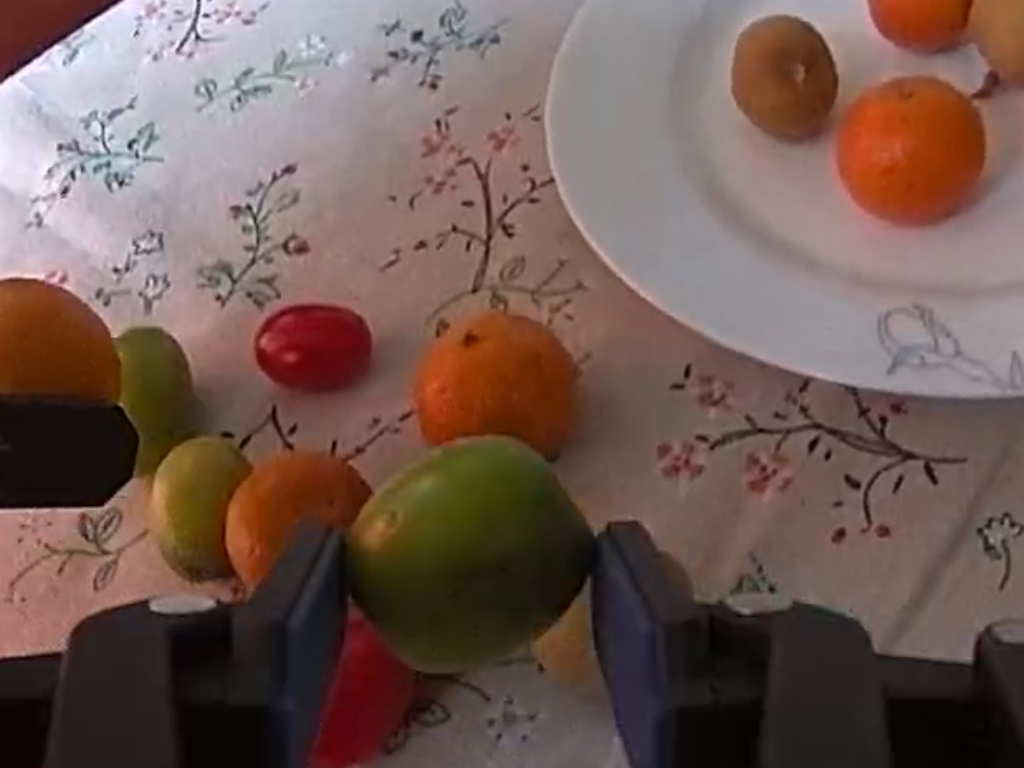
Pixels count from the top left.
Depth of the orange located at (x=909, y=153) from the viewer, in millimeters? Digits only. 245
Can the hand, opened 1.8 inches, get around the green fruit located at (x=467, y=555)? yes
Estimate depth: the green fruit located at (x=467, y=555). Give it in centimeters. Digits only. 13.3
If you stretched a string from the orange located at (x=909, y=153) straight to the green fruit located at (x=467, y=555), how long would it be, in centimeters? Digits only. 15.6
